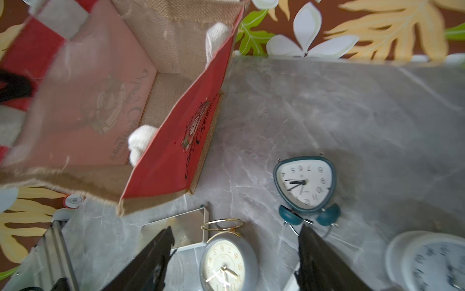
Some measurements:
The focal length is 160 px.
Determine the left-right offset of the teal alarm clock at column 306, row 183 from the fingertips. No need to be exact. Use a full sentence.
The lateral offset of the teal alarm clock at column 306, row 183 from the gripper fingertips is 11 cm to the right.
What is the vertical displacement of the grey alarm clock at column 226, row 262 from the gripper axis in the gripper's own frame? No need to be exact. Use a full sentence.
In the gripper's frame, the grey alarm clock at column 226, row 262 sits relative to its pointing line, up or down, at 16 cm down.
Tool tip moves 7 cm along its heading. Still short of the teal alarm clock at column 306, row 183 afterwards?
Yes.
